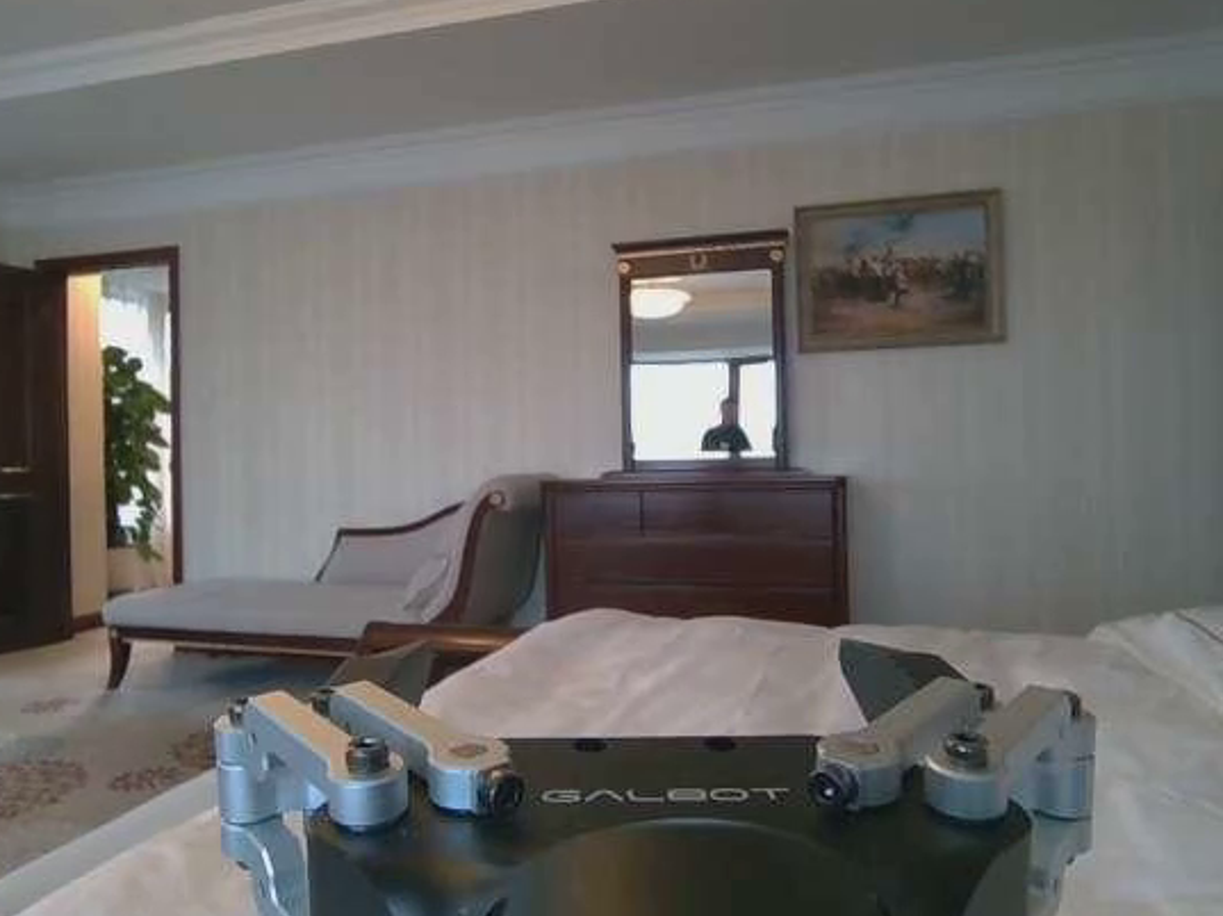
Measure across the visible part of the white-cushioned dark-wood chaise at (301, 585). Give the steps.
Real size: about 183.0 cm
Edge pixels: (105, 619), (539, 545)
Size in the image = sqrt((539 - 105)^2 + (619 - 545)^2) = 440 px
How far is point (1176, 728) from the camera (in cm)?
105.6
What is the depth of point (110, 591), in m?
5.083
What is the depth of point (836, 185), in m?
3.625
